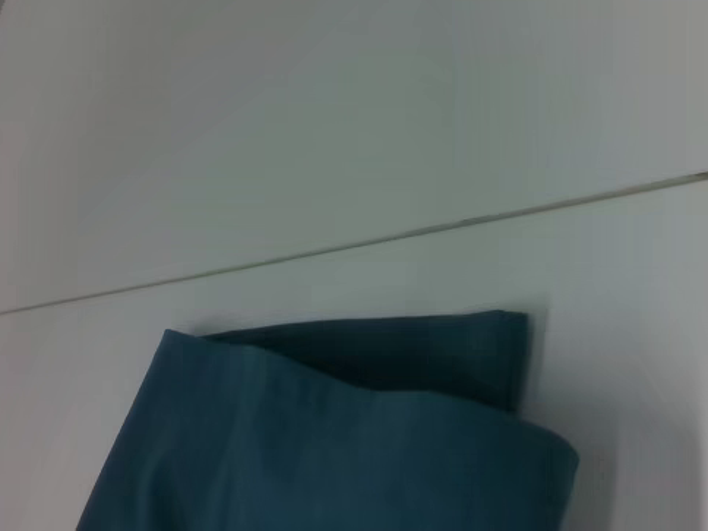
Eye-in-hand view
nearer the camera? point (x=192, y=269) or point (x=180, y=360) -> point (x=180, y=360)
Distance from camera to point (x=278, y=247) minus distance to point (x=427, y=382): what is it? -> 11.0 cm
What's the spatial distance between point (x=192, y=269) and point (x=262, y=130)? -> 9.6 cm
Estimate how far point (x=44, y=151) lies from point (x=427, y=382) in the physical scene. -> 45.7 cm
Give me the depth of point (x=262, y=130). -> 54.6 cm
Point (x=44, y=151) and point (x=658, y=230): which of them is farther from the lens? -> point (x=44, y=151)
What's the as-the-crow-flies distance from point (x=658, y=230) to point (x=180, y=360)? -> 24.3 cm
